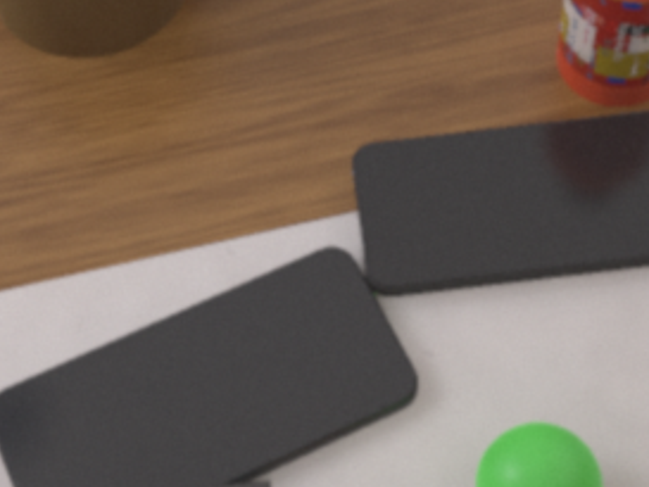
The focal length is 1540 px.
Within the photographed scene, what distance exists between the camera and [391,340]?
60.7cm

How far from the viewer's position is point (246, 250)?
2.094 ft

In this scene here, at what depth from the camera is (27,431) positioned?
59.7 centimetres

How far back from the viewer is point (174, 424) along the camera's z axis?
0.595m

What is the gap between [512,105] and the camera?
2.181ft

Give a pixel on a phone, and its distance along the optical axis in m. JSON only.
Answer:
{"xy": [536, 203], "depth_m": 0.632}

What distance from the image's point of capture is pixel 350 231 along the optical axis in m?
0.640
